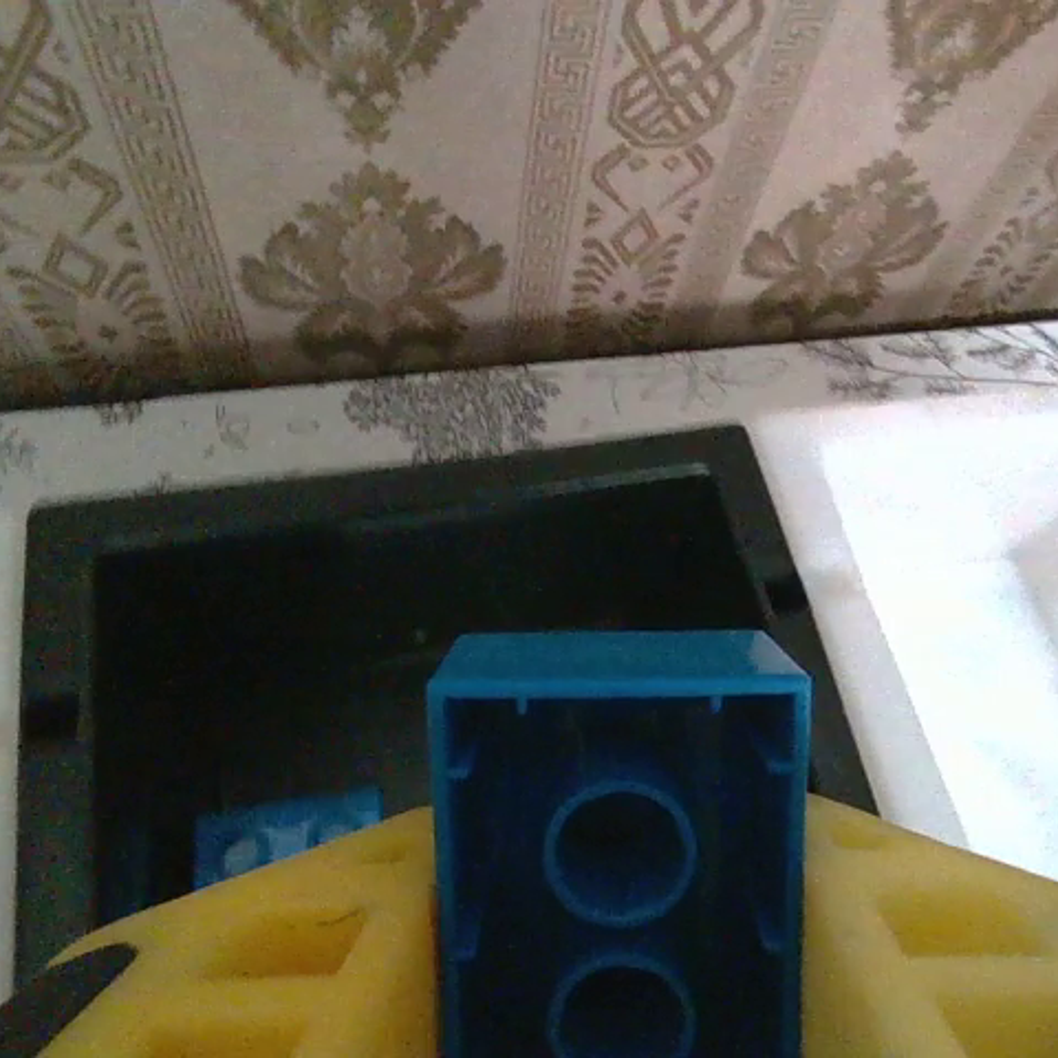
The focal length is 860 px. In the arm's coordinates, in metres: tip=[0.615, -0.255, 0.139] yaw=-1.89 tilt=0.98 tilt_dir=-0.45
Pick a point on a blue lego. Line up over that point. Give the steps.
Blue lego: at (618, 827)
Where the gripper would land: (619, 844)
Offset right in the picture ≈ -0.002 m
Offset up in the picture ≈ 0.000 m
Picture right, in the arm's axes = (cos(yaw), sin(yaw)) = (cos(-1.89), sin(-1.89)) = (-0.314, -0.949)
Picture up, in the arm's axes = (-sin(yaw), cos(yaw)) = (0.949, -0.314)
Move = offset right · picture right + offset up · picture up = -0.002 · (-0.314, -0.949) + 0.000 · (0.949, -0.314) = (0.001, 0.002) m
New position = tip + move = (0.615, -0.255) + (0.001, 0.002) = (0.616, -0.253) m
Length of the move = √(0.001² + 0.002²) = 0.002 m
Lined up to begin with (within 0.02 m)? 0.002 < 0.02, so yes
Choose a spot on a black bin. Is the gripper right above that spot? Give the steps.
Black bin: at (155, 640)
Where the gripper would land: (619, 844)
Offset right in the picture ≈ -0.069 m
Offset up in the picture ≈ 0.039 m
Picture right, in the arm's axes = (cos(yaw), sin(yaw)) = (cos(-1.89), sin(-1.89)) = (-0.314, -0.949)
Picture up, in the arm's axes = (-sin(yaw), cos(yaw)) = (0.949, -0.314)
Move = offset right · picture right + offset up · picture up = -0.069 · (-0.314, -0.949) + 0.039 · (0.949, -0.314) = (0.059, 0.053) m
New position = tip + move = (0.615, -0.255) + (0.059, 0.053) = (0.674, -0.202) m
Length of the move = √(0.059² + 0.053²) = 0.079 m
Lined up (within 0.02 m)? 0.079 ≥ 0.02, so no
